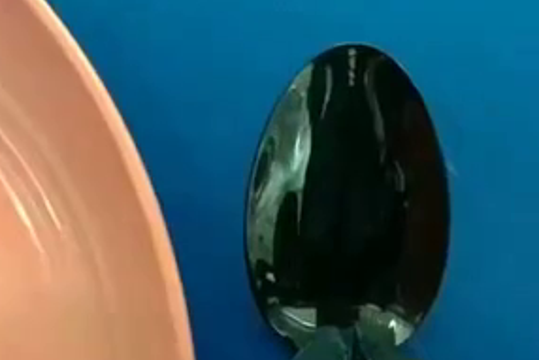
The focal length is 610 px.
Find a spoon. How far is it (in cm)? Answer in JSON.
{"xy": [347, 185], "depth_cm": 13.0}
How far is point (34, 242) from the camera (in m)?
0.130
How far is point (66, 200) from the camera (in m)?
0.127
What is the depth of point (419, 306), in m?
0.130
